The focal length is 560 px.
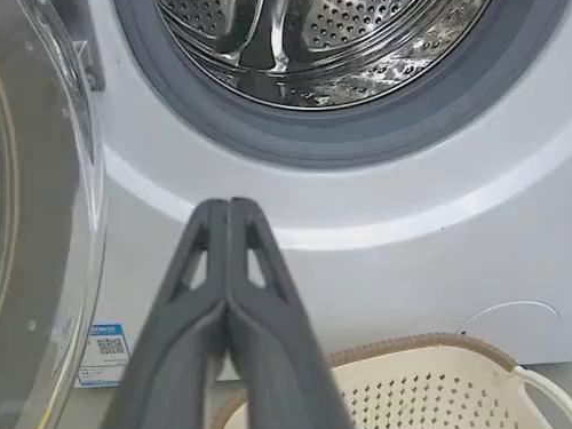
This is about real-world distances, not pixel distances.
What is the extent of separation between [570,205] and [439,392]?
0.224 meters

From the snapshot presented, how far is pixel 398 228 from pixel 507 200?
0.320 ft

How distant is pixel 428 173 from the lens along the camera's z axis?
511mm

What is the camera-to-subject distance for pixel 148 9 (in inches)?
15.63

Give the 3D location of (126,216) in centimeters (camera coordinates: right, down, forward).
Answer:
(-14.4, 0.2, 49.2)

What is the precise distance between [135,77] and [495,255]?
37.4cm

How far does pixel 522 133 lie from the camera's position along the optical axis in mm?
492

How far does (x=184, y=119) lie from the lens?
458 millimetres

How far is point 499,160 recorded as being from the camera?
19.99 inches

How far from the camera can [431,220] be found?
53.3 cm

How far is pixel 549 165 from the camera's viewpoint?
49.7 cm

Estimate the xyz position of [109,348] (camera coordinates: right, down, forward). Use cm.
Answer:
(-19.5, 14.7, 60.7)

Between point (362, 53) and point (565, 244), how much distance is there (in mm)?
361

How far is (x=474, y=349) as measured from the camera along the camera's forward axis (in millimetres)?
550

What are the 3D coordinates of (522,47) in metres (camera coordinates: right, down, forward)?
(0.181, -0.129, 0.441)

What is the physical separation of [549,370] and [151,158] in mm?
540

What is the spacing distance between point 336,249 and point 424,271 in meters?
0.094

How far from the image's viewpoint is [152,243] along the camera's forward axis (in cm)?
51.3

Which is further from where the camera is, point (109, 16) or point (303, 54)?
point (303, 54)
